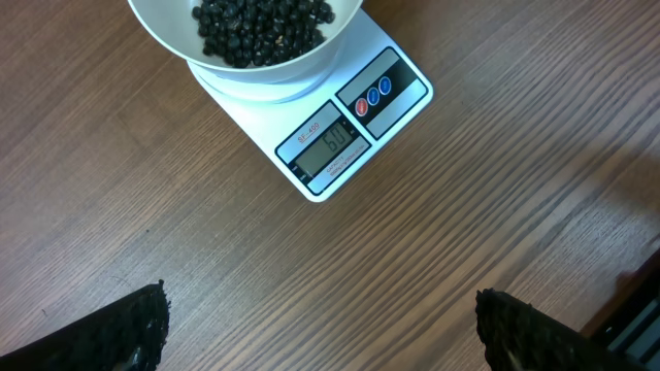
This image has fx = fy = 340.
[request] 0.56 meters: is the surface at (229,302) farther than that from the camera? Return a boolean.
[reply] False
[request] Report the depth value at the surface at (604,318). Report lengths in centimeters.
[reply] 30.8
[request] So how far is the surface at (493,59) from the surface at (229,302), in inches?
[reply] 13.3
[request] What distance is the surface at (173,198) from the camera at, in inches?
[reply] 12.1
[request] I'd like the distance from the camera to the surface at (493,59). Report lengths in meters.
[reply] 0.321
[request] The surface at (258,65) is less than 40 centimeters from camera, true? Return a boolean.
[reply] True
